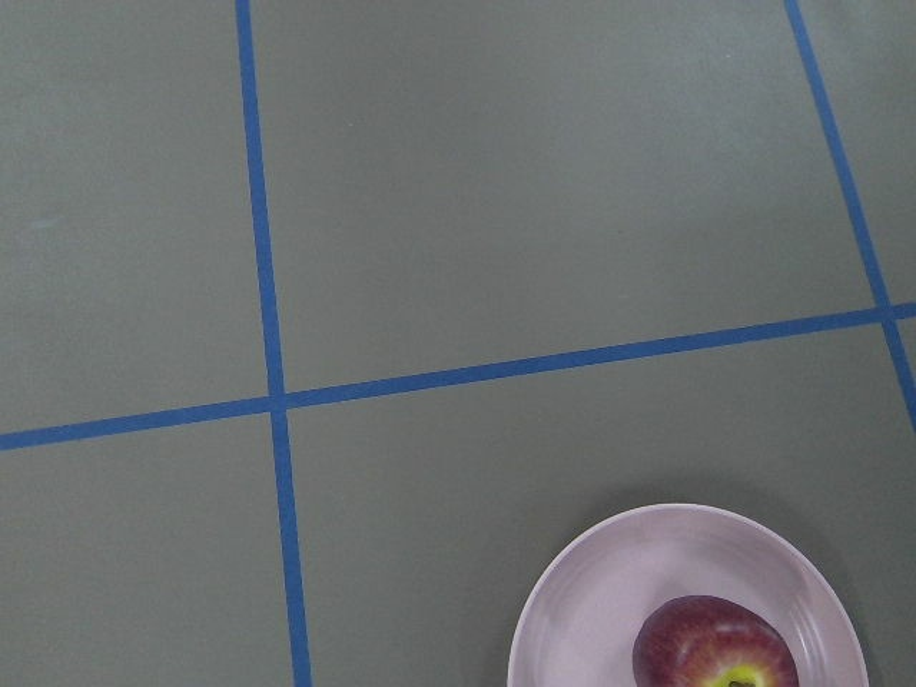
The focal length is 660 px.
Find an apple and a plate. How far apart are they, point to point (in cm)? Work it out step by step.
Apple: at (702, 640), depth ≈ 33.3 cm
Plate: at (647, 557), depth ≈ 40.3 cm
Gap across the image ≈ 2.1 cm
Depth gap = 40.3 - 33.3 = 7.0 cm
Total distance = √(gap across the image² + depth gap²) = √(2.1² + 7.0²) = 7.3 cm
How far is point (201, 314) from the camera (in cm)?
43.8
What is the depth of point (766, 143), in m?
0.469
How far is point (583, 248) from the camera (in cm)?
45.1
